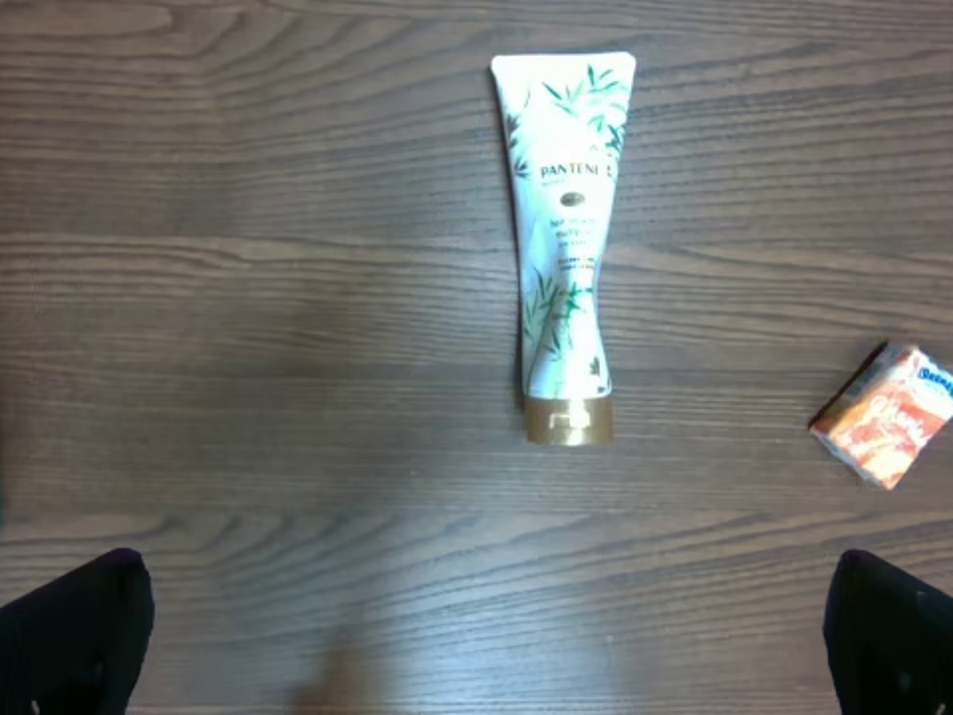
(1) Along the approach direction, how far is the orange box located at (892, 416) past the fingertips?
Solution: 24.0cm
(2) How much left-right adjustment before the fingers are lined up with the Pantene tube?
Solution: 4.7cm right
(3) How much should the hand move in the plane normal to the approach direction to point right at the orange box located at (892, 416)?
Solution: 23.5cm right and 11.5cm down
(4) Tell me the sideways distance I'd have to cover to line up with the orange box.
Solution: 23.5cm right
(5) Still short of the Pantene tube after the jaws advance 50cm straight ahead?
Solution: No
